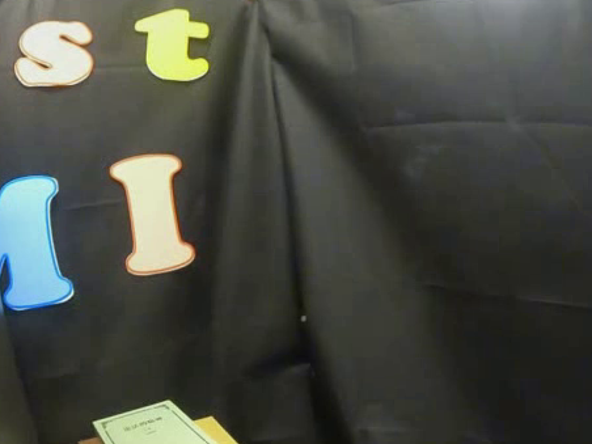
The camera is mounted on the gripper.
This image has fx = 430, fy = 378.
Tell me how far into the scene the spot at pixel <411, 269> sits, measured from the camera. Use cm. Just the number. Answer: 82.2
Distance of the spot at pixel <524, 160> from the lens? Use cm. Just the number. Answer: 70.3
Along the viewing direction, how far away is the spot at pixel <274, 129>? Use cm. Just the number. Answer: 102.2
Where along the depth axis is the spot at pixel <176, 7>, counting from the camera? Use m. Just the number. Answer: 0.978
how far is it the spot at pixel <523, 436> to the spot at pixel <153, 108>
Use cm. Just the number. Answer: 114.3
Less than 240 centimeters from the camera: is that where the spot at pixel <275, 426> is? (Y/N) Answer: Y
